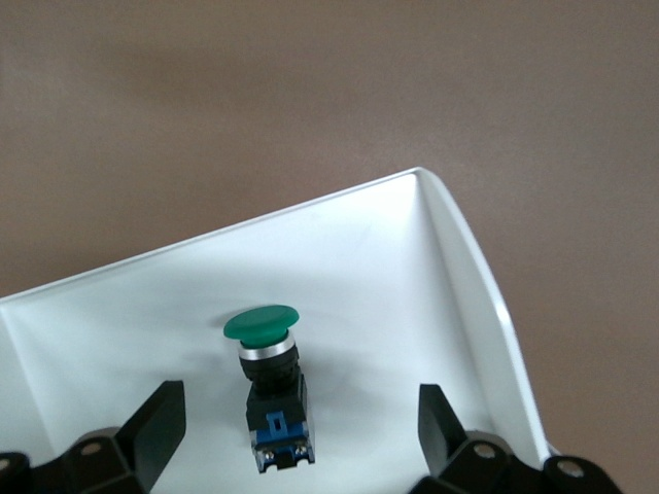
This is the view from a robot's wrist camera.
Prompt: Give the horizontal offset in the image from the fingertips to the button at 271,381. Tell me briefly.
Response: Roughly 2 centimetres to the left.

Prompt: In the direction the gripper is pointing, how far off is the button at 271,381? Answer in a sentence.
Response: I'd say 5 centimetres.

